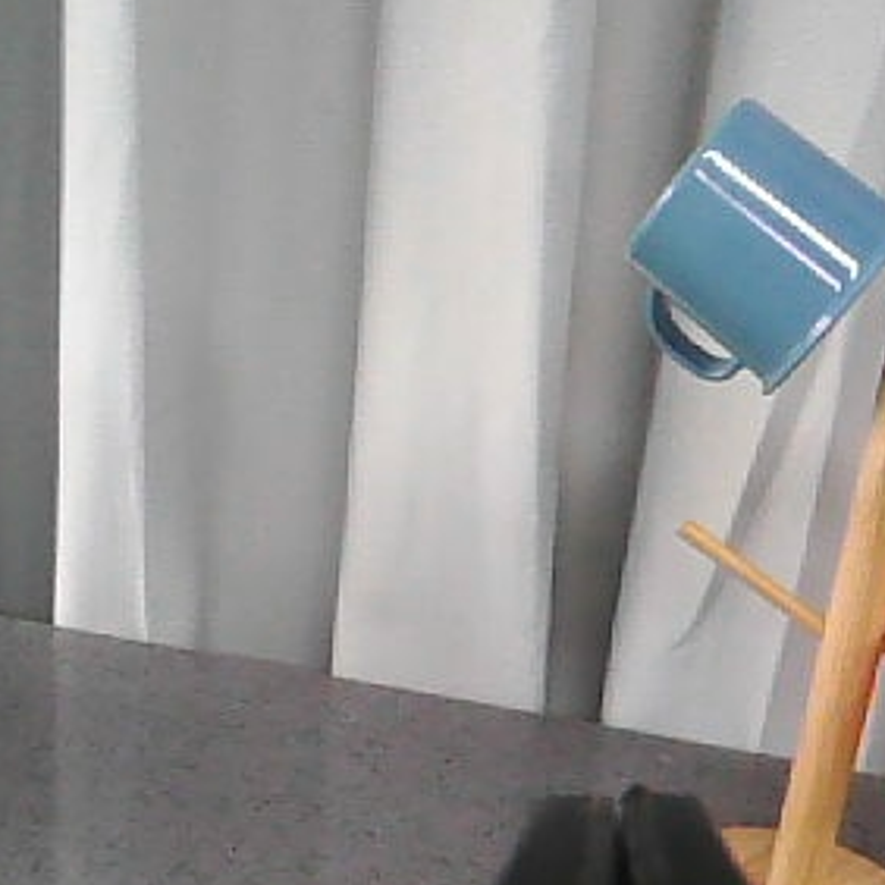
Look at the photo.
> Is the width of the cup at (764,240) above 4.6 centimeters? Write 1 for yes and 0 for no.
1
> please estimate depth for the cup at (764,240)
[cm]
It's 47.1 centimeters away.
